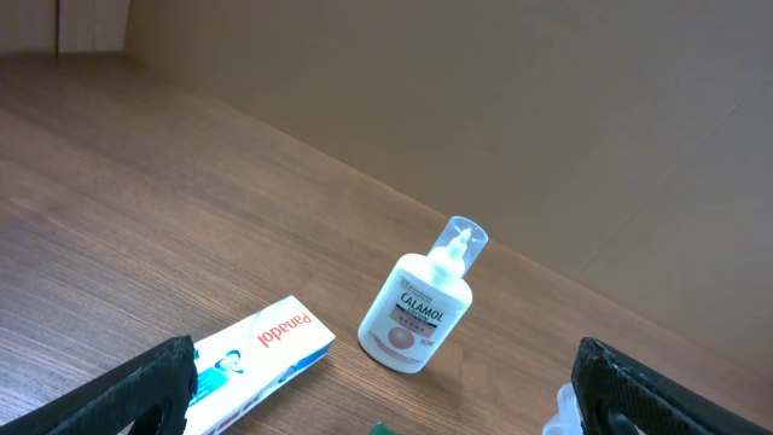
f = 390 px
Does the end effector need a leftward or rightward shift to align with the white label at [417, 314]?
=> right
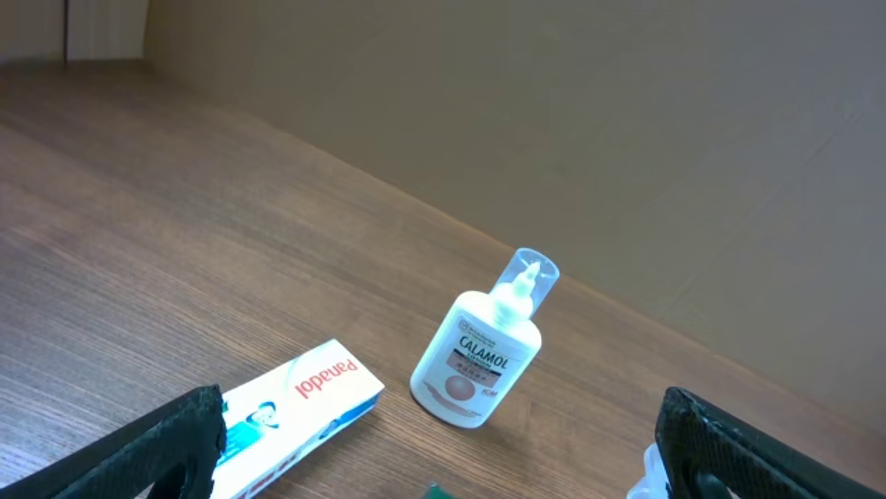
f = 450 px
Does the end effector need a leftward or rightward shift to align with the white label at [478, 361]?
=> right
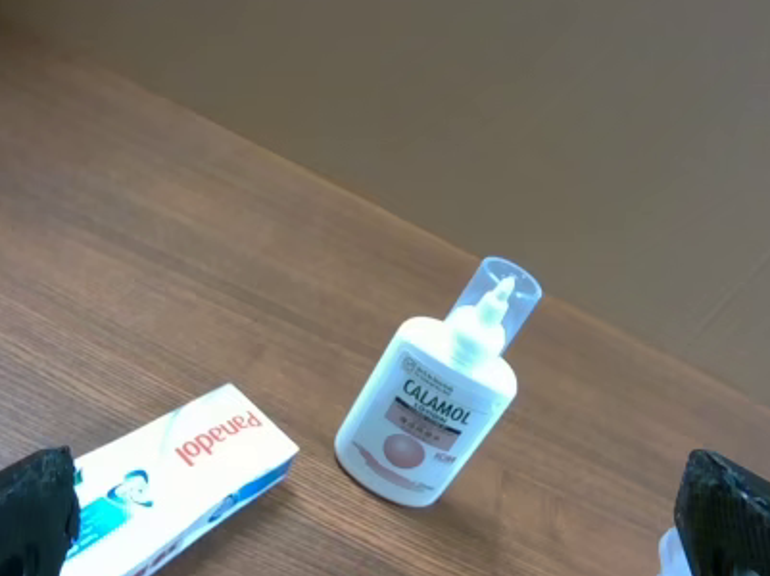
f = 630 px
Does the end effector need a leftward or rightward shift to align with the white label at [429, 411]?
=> right
